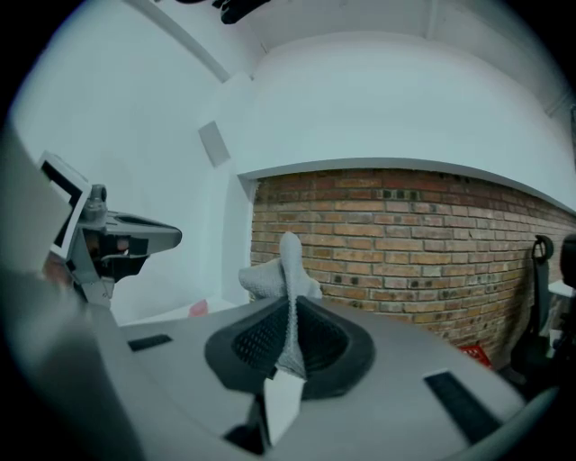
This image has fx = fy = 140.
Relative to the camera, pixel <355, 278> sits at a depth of 581 mm.
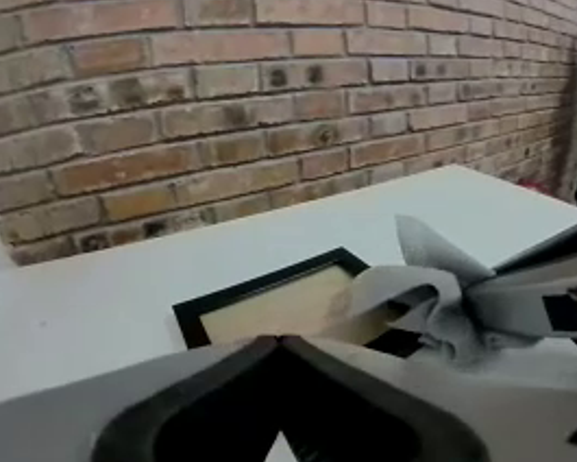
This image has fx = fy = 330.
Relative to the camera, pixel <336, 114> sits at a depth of 622 mm.
